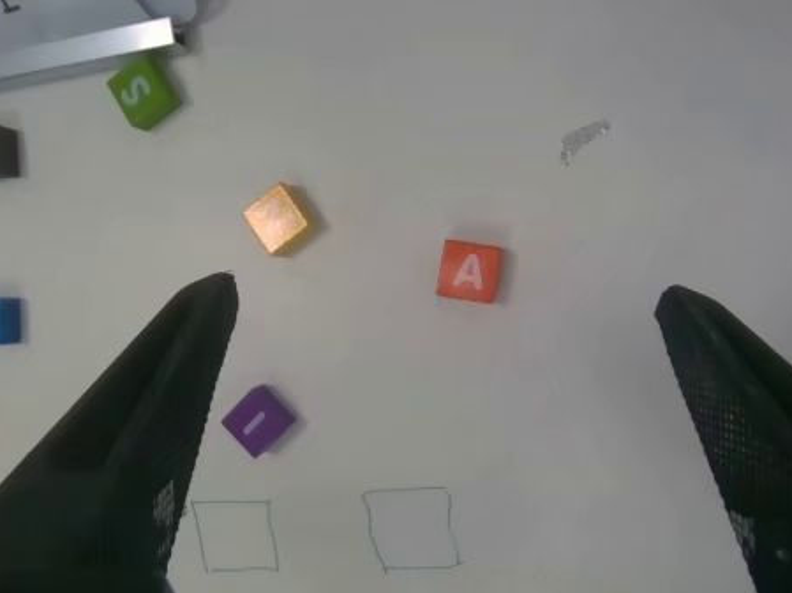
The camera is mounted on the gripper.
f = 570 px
What width must the gripper clear to close on the orange block @ (470, 258)? No need to be exact. Answer in a sentence.
The physical width of the orange block @ (470, 258) comes out to 3 cm.

width of the yellow block @ (274, 214)? No need to be exact. Answer in a sentence.
From the image, the width of the yellow block @ (274, 214) is estimated at 3 cm.

Let me know the depth of the yellow block @ (274, 214). No need to be exact. Answer in a sentence.
Relative to the camera, the yellow block @ (274, 214) sits at a depth of 32 cm.

